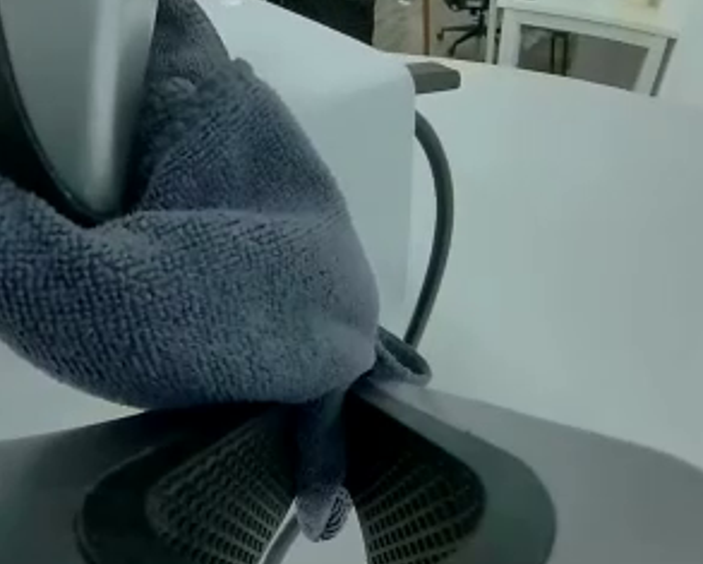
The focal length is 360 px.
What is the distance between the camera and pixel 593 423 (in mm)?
264

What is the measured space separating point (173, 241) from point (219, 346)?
23 millimetres

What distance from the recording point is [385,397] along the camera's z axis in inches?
4.05

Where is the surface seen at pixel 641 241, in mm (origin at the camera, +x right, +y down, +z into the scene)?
(328, -32, 353)

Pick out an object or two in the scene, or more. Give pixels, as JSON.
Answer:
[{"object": "black cord", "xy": [445, 217]}, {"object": "grey-blue cloth", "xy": [142, 217]}]

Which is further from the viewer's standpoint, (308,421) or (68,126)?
(308,421)

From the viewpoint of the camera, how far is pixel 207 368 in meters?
0.072

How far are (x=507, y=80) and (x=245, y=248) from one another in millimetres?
684

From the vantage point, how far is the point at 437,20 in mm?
2708

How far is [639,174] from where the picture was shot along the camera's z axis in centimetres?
41.2

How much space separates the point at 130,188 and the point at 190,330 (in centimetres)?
3.5

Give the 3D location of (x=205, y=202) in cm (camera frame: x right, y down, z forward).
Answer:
(-3.1, -1.6, 7.3)

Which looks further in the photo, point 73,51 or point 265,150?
point 265,150

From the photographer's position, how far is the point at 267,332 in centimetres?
8.0

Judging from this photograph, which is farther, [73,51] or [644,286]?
[644,286]

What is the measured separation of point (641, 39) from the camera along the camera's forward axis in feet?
2.630

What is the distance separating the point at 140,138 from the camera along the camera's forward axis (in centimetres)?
6.9

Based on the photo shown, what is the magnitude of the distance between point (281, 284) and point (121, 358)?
3.6 cm
